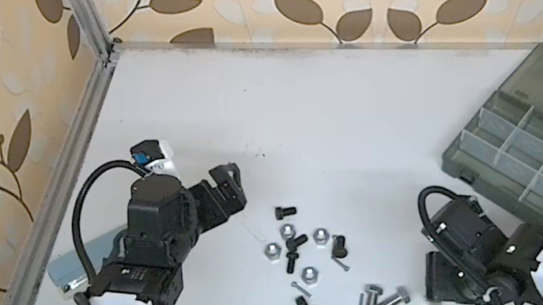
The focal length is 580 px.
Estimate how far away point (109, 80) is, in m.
1.186
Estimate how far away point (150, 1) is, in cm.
118.3
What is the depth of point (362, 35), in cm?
125.1
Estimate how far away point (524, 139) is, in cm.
103.4
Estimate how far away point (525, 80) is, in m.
1.166
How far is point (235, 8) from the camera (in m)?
1.187
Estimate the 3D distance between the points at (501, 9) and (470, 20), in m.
0.067
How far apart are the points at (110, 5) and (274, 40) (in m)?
0.343
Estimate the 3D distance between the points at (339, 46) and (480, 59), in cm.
30.1
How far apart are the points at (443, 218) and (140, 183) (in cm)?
35.4
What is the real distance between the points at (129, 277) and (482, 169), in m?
0.635
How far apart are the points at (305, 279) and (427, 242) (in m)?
0.281
